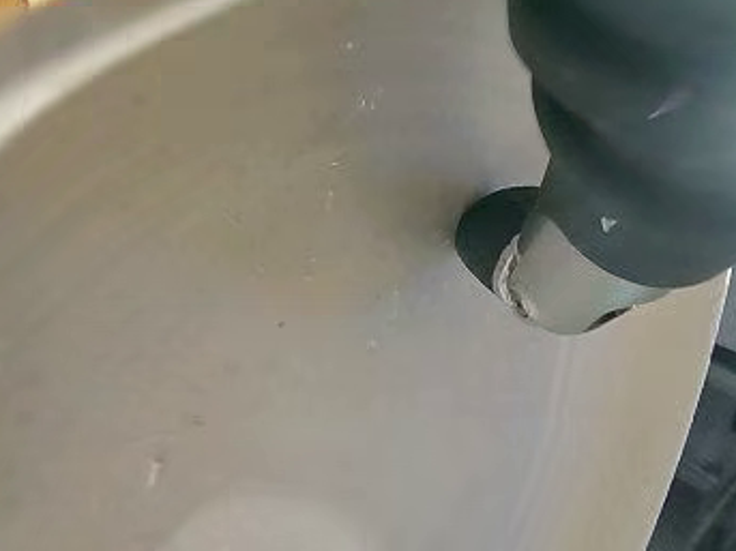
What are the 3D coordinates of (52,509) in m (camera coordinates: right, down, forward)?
(-0.071, 0.053, 0.153)

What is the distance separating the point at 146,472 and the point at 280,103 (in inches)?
3.82

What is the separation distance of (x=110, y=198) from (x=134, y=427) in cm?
6.3

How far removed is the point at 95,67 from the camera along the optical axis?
91mm

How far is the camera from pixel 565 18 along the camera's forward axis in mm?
104

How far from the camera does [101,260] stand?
12.9cm

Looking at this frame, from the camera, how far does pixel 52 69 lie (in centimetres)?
8.7

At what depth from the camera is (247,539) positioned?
187 millimetres

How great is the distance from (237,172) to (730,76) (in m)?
0.09

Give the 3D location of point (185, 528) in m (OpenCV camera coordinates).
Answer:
(-0.049, 0.069, 0.181)

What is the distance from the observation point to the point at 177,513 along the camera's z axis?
178 mm

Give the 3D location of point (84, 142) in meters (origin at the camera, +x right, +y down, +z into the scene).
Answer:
(-0.045, -0.021, 0.108)

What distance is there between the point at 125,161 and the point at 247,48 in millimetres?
30

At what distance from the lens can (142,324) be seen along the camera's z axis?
0.14 metres

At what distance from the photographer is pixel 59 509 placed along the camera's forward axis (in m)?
0.15

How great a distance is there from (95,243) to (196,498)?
85 mm

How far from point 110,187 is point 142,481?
8.4 cm

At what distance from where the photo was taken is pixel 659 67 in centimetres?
10.1
